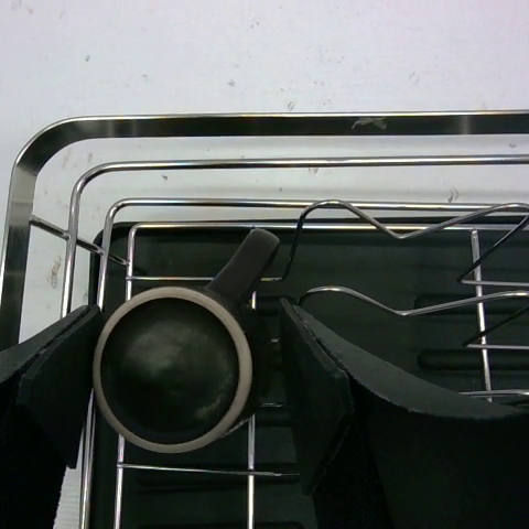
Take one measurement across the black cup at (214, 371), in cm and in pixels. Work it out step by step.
True span ≈ 4.7 cm
Endpoints: (168, 287), (243, 423)
Span in the image = √((243 - 168)² + (423 - 287)²) = 155 px
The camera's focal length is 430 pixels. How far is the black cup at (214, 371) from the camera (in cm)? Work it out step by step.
Distance from the camera = focal length × true span / span in the image = 430 × 4.7 / 155 = 13.0 cm
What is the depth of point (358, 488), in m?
0.077
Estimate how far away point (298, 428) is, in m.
0.114
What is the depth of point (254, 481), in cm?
22.3
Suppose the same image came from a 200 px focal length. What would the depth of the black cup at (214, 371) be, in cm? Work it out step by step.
Distance from the camera = focal length × true span / span in the image = 200 × 4.7 / 155 = 6.1 cm
